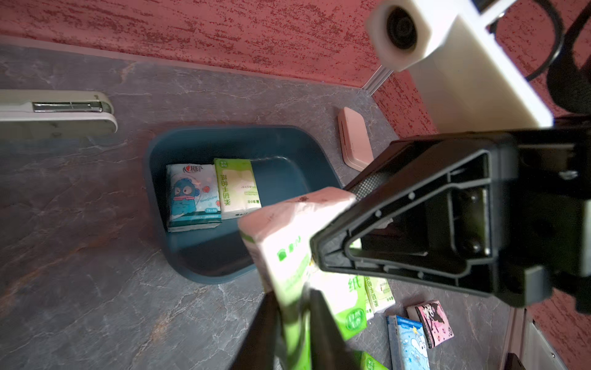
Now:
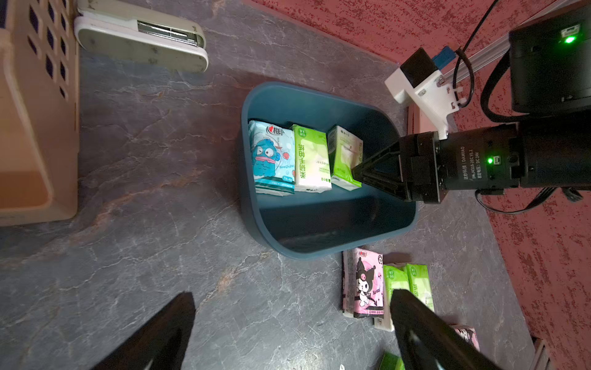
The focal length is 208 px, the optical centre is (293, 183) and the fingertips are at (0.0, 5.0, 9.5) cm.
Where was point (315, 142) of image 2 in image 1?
[239, 169]
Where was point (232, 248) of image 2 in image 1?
[165, 292]
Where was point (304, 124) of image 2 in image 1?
[228, 155]
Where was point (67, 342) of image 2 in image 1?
out of view
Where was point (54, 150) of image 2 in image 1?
out of view
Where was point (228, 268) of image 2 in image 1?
[163, 314]
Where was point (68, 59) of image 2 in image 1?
out of view
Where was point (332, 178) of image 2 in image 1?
[260, 198]
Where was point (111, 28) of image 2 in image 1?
[2, 115]
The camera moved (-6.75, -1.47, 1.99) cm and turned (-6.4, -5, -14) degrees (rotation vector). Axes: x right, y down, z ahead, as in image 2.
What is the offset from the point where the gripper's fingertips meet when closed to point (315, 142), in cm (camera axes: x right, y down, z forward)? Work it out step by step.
In image 1: (239, 169)
Lens distortion: small
Corrected for the turn = (239, 169) rotated by (6.4, 5, 14) degrees = (265, 136)
Parallax in x = 265 - 315 = -50 px
Pixels from centre = 265 - 293 = -28 px
Depth = (focal length · move right - pixels from centre · move ahead) / parallax = (208 · (-6.75) - (-28) · 1.99) / (-50) = (-1404 - (-55.72)) / (-50) = -1348.28 / (-50) = 27.0 cm
Right of the camera ≈ 2.9 cm
Down from the camera ≈ -4.9 cm
Offset = (right, down, depth) - fingertips = (2.9, -4.9, 27.0) - (0.0, 5.0, 9.5) = (2.9, -9.9, 17.5) cm
Between the fingers? no
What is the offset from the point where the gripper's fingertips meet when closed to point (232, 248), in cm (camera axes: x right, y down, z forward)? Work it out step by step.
In image 1: (165, 292)
Lens distortion: small
Corrected for the turn = (165, 292) rotated by (6.4, 5, 14) degrees = (176, 231)
Parallax in x = 176 - 232 = -56 px
Pixels from centre = 176 - 293 = -117 px
Depth = (focal length · move right - pixels from centre · move ahead) / parallax = (208 · (-6.75) - (-117) · 1.99) / (-56) = (-1404 - (-232.83)) / (-56) = -1171.17 / (-56) = 20.9 cm
Right of the camera ≈ -6.1 cm
Down from the camera ≈ 6.1 cm
Offset = (right, down, depth) - fingertips = (-6.1, 6.1, 20.9) - (0.0, 5.0, 9.5) = (-6.1, 1.1, 11.4) cm
Between the fingers? no
